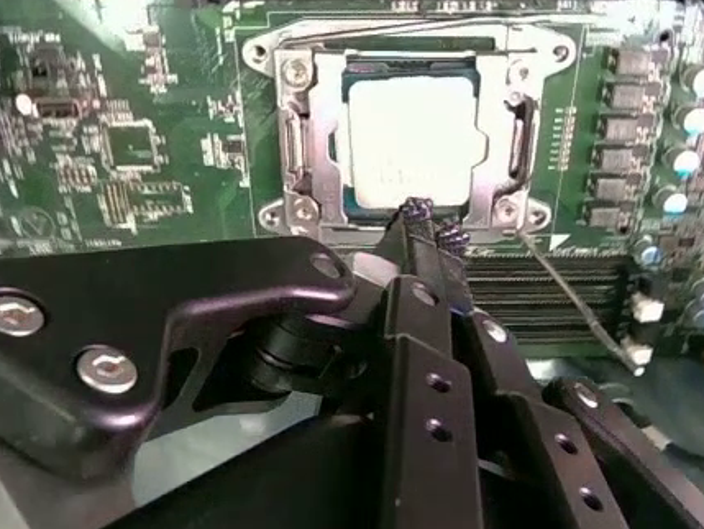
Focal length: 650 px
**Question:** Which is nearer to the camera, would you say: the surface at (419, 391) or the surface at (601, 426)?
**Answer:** The surface at (419, 391)

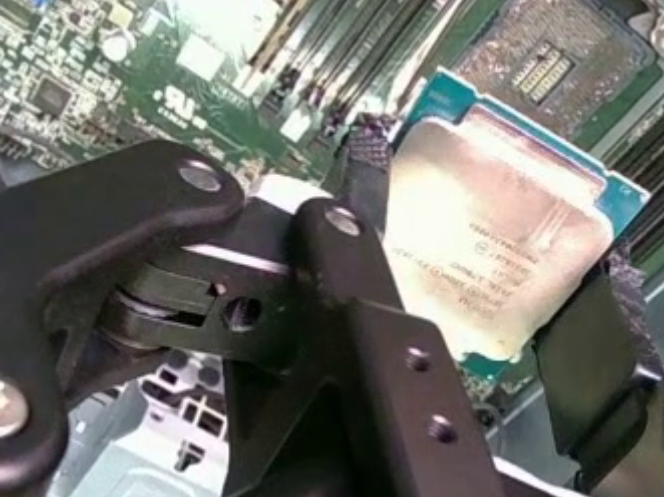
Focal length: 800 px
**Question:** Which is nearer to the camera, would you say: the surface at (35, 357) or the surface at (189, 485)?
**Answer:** The surface at (35, 357)

